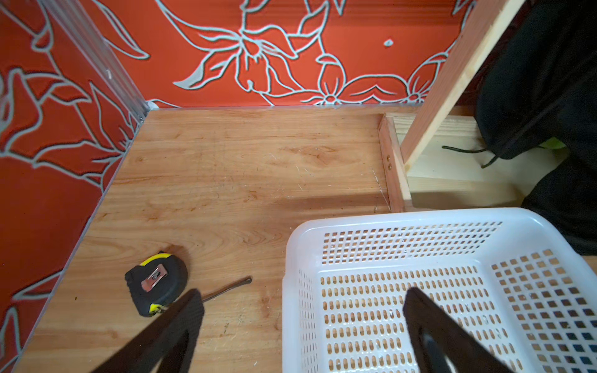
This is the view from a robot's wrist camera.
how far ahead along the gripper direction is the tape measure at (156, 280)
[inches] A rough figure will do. I'd say 6 inches.
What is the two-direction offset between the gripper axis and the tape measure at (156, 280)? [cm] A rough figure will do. It's 21 centimetres left and 16 centimetres down.
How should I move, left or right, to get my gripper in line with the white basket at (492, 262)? Right, that's it.
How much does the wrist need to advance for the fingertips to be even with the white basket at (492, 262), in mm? Roughly 172 millimetres.
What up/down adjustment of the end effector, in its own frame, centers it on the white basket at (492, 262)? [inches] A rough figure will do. The gripper should go 6 inches down.
